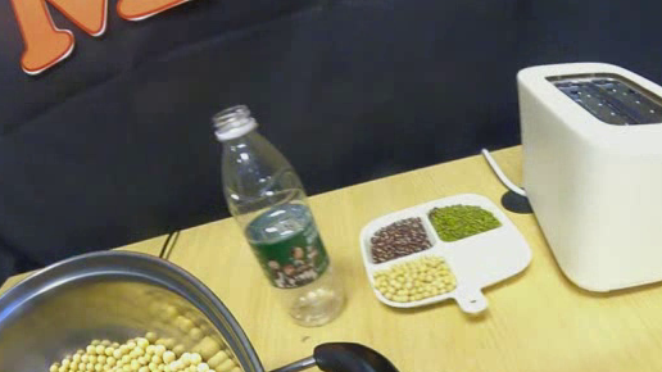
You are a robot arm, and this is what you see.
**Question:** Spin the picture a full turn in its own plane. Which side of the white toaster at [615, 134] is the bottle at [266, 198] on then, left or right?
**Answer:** left

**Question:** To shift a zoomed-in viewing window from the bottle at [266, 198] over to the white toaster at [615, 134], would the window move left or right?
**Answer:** right

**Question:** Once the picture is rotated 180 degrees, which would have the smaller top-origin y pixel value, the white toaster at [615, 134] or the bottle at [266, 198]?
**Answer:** the bottle

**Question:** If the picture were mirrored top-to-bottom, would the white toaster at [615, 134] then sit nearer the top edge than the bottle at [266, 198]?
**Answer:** no

